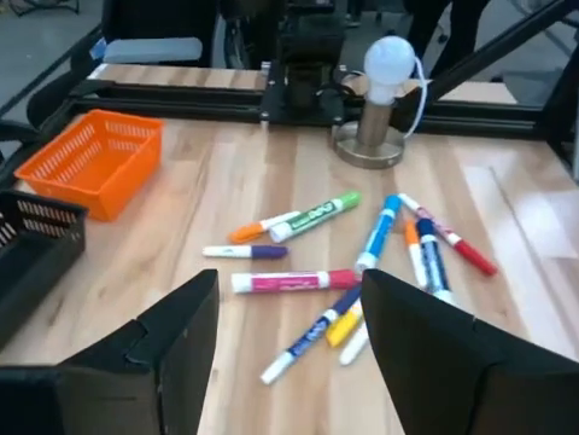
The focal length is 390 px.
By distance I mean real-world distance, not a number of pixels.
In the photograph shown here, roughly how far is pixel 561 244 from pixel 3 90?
10.117ft

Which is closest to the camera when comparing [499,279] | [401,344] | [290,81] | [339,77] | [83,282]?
[401,344]

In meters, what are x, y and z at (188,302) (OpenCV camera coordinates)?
(-0.021, 0.018, 0.081)

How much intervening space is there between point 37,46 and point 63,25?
1.538 ft

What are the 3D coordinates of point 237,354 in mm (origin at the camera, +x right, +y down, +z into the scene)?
(-45, 117, 329)

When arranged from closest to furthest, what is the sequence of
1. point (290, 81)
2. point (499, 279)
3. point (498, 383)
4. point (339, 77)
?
point (498, 383), point (499, 279), point (290, 81), point (339, 77)

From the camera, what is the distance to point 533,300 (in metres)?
0.391

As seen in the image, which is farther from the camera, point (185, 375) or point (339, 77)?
point (339, 77)

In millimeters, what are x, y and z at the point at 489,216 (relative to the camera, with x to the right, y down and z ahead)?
(232, -1, 474)

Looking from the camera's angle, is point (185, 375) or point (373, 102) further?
point (373, 102)

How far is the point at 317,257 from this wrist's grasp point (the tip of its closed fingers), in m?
0.305

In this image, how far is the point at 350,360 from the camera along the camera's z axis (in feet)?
1.078

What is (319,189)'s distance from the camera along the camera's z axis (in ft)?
1.624

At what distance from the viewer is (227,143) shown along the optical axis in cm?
56.1

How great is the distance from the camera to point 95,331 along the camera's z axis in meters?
0.335

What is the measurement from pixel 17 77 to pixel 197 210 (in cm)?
290.6

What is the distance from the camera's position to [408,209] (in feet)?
1.552

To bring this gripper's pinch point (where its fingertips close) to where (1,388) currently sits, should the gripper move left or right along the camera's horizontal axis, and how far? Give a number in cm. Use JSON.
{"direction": "left", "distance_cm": 2.7}

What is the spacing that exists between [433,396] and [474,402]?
0.012 m

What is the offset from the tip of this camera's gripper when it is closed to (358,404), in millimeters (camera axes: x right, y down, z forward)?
(52, 125, 198)

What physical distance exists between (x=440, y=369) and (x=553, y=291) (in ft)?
1.320

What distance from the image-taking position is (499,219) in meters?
0.472

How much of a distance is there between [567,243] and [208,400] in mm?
412

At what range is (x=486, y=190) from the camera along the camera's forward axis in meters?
0.510

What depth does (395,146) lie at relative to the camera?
0.546 meters

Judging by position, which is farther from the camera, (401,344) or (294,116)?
(294,116)

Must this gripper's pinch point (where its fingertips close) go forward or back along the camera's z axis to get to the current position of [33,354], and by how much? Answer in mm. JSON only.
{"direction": "forward", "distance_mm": 206}
